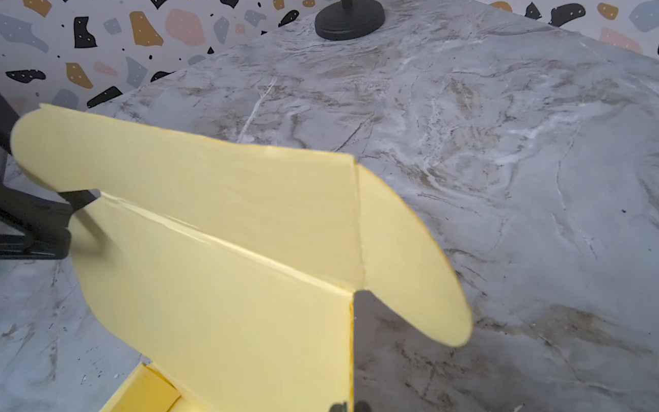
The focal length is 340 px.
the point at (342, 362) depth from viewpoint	100 mm.
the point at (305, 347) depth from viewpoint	111 mm.
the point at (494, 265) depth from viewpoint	249 mm.
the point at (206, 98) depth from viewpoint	502 mm.
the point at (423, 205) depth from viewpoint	299 mm.
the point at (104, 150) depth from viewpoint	139 mm.
